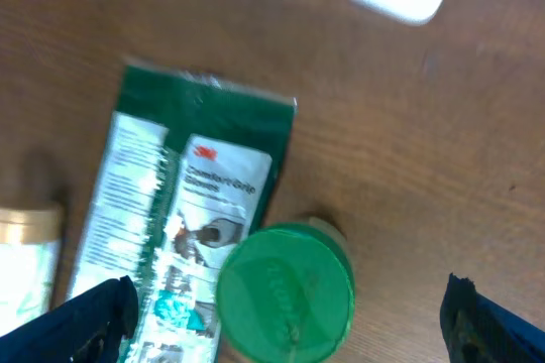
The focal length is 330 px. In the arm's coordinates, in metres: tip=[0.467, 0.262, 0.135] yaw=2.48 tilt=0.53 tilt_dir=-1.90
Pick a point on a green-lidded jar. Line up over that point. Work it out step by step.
Green-lidded jar: at (286, 282)
Where the gripper would land: (302, 265)
Error right in the image ≈ -0.007 m
Error up in the image ≈ -0.008 m
Image right, in the arm's axes = (cos(yaw), sin(yaw)) = (cos(2.48), sin(2.48)) = (-0.789, 0.614)
Image up, in the arm's axes = (-sin(yaw), cos(yaw)) = (-0.614, -0.789)
Move = error right × image right + error up × image up = -0.007 × (-0.789, 0.614) + (-0.008) × (-0.614, -0.789) = (0.010, 0.002) m
New position = tip + move = (0.467, 0.262) + (0.010, 0.002) = (0.477, 0.264) m
Distance to move = √(0.010² + 0.002²) = 0.010 m
Lined up already (within 0.02 m)? 0.010 < 0.02, so yes
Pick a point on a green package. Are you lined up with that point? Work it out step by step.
Green package: at (200, 127)
Where the gripper would land: (302, 265)
Error right in the image ≈ -0.087 m
Error up in the image ≈ 0.084 m
Image right, in the arm's axes = (cos(yaw), sin(yaw)) = (cos(2.48), sin(2.48)) = (-0.789, 0.614)
Image up, in the arm's axes = (-sin(yaw), cos(yaw)) = (-0.614, -0.789)
Move = error right × image right + error up × image up = -0.087 × (-0.789, 0.614) + 0.084 × (-0.614, -0.789) = (0.017, -0.120) m
New position = tip + move = (0.467, 0.262) + (0.017, -0.120) = (0.484, 0.142) m
Distance to move = √(0.017² + (-0.120)²) = 0.121 m
Lined up (within 0.02 m)? 0.121 ≥ 0.02, so no
